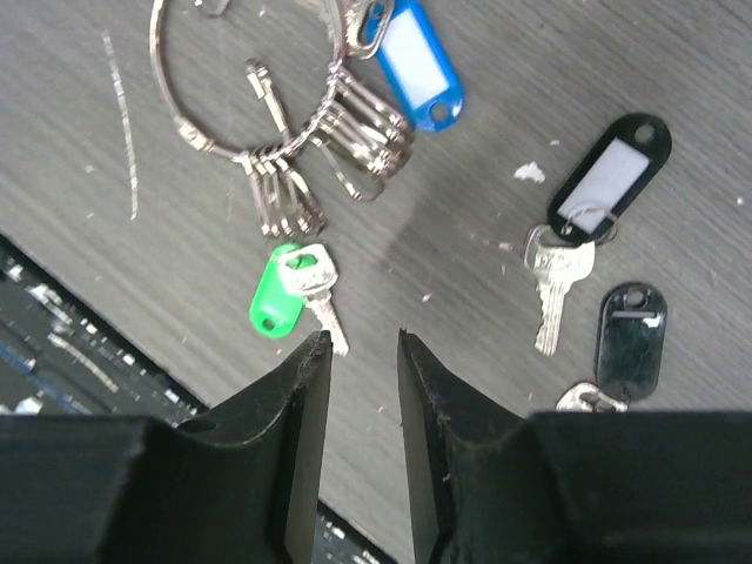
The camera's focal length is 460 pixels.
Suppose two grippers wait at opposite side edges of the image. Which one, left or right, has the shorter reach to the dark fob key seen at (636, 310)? right
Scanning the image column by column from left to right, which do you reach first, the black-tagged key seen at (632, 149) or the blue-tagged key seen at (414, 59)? the blue-tagged key
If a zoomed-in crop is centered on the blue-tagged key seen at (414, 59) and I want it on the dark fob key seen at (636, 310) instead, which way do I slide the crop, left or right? right
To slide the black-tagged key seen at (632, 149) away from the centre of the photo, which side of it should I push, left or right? left
